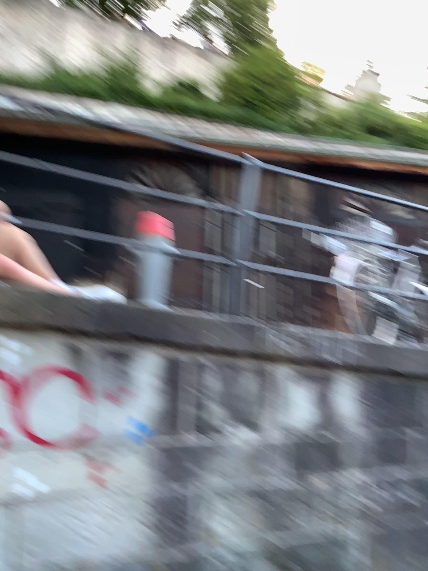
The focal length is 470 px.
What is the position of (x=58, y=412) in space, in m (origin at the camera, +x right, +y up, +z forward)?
(-0.68, -0.59, 2.09)

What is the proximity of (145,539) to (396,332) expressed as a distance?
182 cm

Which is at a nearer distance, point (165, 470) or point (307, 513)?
point (165, 470)

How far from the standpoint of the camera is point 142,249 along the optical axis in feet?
10.7

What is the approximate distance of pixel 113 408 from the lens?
2.19 metres

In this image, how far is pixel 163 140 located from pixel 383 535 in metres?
2.53

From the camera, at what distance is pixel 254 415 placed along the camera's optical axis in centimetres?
246

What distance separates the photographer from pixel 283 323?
104 inches

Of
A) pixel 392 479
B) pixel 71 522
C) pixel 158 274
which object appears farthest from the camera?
pixel 158 274

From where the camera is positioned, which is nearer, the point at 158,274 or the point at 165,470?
the point at 165,470

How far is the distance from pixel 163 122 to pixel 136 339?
1.21 metres

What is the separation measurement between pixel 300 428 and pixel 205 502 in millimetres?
637

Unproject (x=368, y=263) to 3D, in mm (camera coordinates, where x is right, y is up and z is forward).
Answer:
(1180, 123, 3619)

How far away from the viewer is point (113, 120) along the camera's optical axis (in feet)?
8.19

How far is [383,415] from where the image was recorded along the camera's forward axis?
110 inches

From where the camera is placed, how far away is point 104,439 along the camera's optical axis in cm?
215

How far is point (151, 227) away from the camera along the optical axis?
3432mm

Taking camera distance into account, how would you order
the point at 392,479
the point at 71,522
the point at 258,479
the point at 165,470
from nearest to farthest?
the point at 71,522 → the point at 165,470 → the point at 258,479 → the point at 392,479

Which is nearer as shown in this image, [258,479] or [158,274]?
[258,479]

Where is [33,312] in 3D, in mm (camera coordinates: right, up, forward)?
(-785, -144, 2072)

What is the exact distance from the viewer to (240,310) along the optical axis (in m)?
2.68

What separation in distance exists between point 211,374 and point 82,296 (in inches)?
29.6

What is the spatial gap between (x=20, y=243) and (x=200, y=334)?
1.47m
